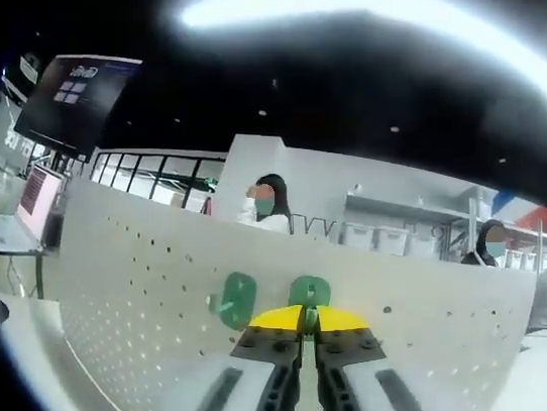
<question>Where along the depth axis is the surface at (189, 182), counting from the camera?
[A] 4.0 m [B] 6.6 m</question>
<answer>[A] 4.0 m</answer>
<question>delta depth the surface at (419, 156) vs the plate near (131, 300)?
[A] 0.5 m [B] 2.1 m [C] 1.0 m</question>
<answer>[B] 2.1 m</answer>
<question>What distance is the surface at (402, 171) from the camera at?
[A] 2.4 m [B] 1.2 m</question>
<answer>[A] 2.4 m</answer>
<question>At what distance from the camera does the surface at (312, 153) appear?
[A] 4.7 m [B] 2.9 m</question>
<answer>[B] 2.9 m</answer>
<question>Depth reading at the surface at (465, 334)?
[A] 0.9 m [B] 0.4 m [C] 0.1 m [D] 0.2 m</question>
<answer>[C] 0.1 m</answer>
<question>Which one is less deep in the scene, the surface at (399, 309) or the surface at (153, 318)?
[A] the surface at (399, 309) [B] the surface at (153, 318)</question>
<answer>[A] the surface at (399, 309)</answer>
